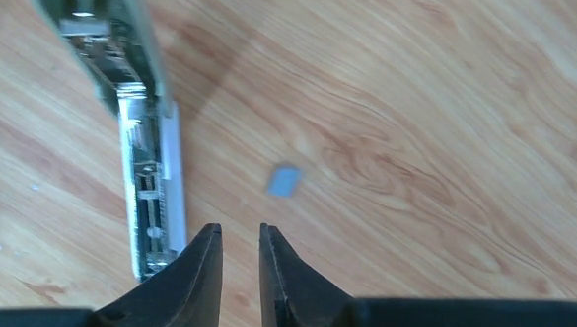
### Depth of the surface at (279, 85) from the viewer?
232mm

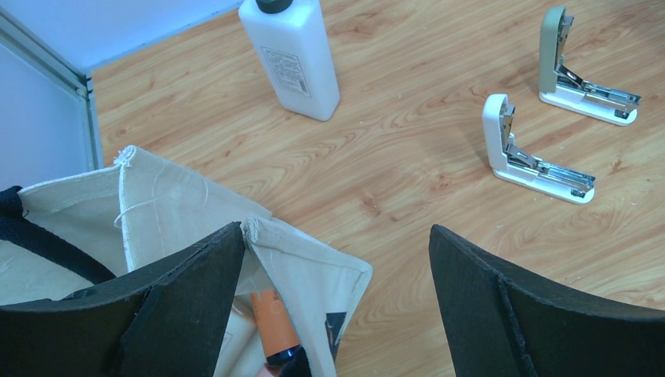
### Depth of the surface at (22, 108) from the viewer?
460mm

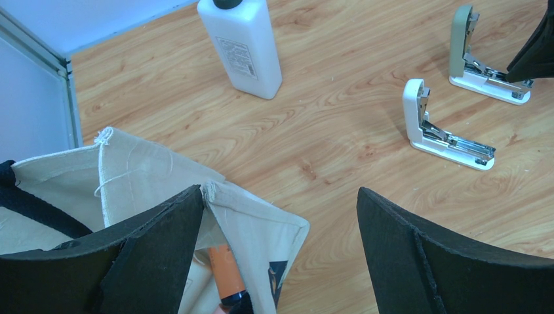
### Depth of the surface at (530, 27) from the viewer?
437mm

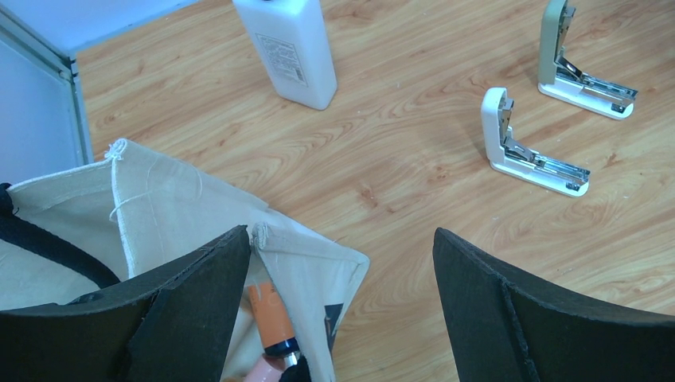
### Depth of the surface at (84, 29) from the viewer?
548mm

